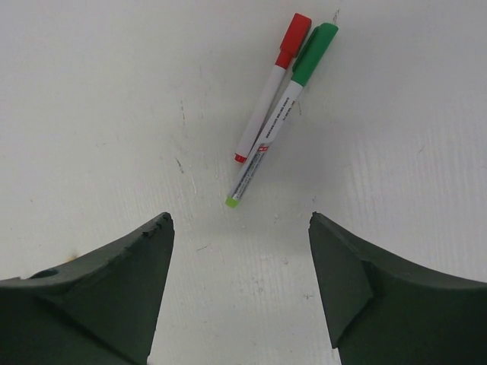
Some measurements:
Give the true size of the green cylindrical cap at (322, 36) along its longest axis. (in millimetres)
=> around 41mm
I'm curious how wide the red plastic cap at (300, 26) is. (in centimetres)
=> around 1.2cm
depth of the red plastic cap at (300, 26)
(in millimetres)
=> around 190mm
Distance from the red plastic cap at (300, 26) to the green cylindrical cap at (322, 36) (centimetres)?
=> around 1.6cm
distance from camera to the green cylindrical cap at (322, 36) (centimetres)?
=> around 19.0cm
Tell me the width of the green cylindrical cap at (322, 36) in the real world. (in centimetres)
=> around 1.4cm
